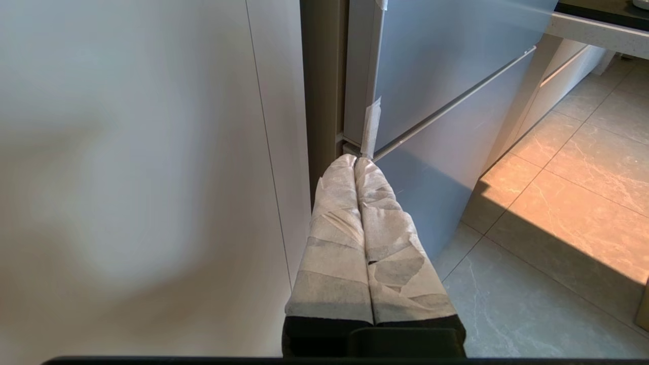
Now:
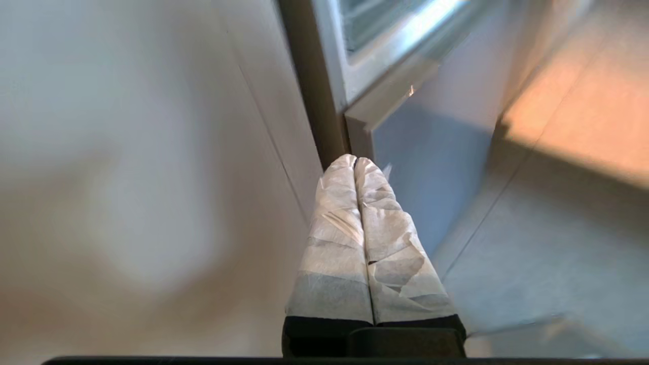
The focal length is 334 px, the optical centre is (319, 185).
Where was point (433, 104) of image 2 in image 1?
[424, 153]
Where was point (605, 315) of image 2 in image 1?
out of view
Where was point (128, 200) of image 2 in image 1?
[118, 192]
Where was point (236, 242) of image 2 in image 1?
[212, 253]
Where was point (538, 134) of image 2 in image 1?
[513, 197]
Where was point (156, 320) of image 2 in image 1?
[114, 320]
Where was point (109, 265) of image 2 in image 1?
[81, 254]
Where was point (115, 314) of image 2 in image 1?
[73, 306]
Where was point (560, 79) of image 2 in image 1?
[537, 152]
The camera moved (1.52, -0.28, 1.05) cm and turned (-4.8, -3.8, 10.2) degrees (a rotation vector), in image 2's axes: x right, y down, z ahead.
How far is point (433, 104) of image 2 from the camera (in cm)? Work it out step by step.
Same point in image 1: (424, 153)
Lens distortion: small
Corrected for the turn = (424, 153) rotated by (4.8, 3.8, -10.2) degrees = (440, 103)
Shift in x = 440 - 433 = 7 px, too small to triangulate
Depth ≈ 58.5 cm
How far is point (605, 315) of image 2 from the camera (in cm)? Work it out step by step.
Same point in image 1: out of view, so can't triangulate
Depth ≈ 94.5 cm
